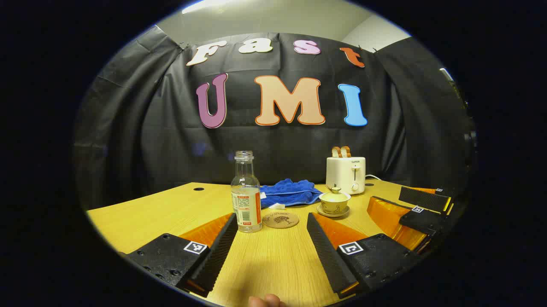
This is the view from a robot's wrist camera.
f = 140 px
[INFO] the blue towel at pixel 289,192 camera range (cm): 45.2
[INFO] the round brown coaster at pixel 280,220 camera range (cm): 32.3
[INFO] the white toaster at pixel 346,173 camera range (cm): 44.9
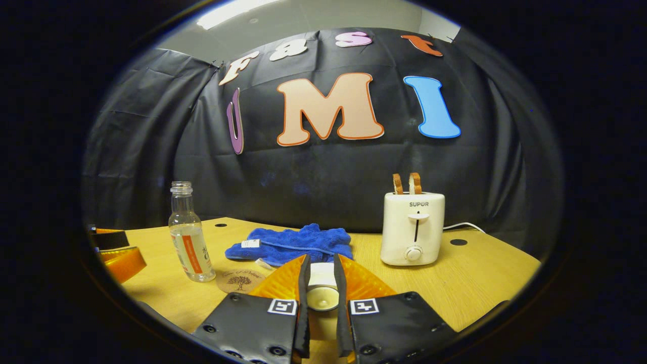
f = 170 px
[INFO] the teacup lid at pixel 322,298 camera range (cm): 9.0
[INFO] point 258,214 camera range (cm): 65.3
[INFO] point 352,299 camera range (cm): 7.0
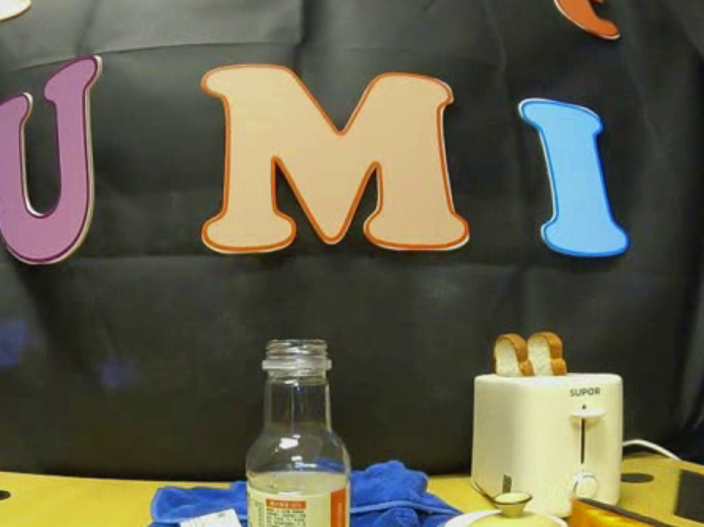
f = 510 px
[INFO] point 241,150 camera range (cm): 65.0
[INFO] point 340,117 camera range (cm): 68.6
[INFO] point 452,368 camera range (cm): 64.8
